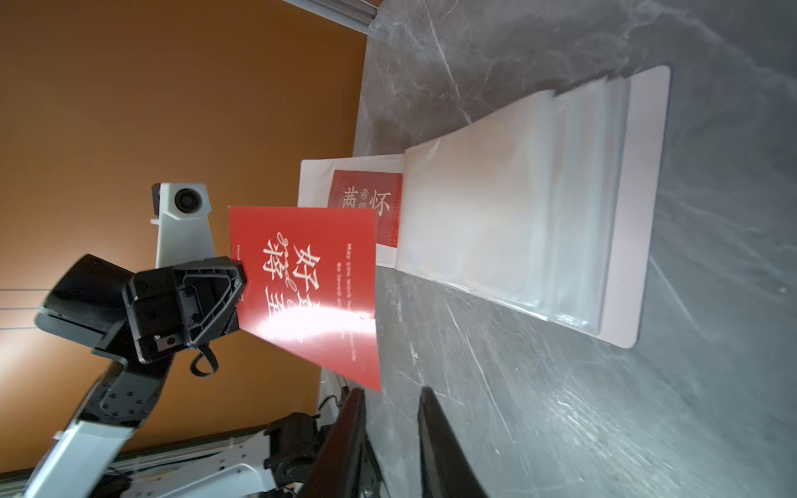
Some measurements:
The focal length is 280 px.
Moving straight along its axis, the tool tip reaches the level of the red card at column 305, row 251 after four inches.
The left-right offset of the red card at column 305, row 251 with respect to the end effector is two inches to the left.
